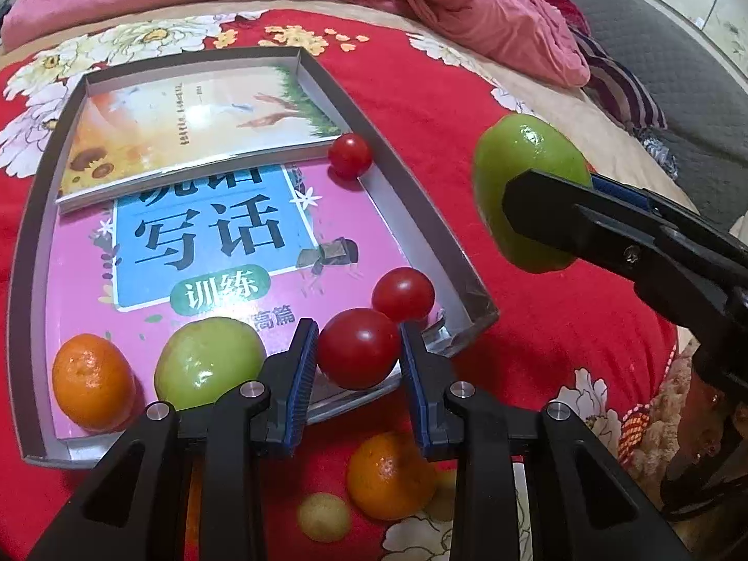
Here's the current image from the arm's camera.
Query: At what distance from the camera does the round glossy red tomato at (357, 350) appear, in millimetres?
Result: Roughly 100 millimetres from the viewpoint.
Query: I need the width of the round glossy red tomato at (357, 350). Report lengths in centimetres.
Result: Looks like 2.9 centimetres.
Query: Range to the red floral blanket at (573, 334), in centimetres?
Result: Close to 18.2 centimetres.
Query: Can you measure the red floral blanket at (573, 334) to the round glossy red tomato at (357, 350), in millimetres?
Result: Around 173 millimetres, point to point.
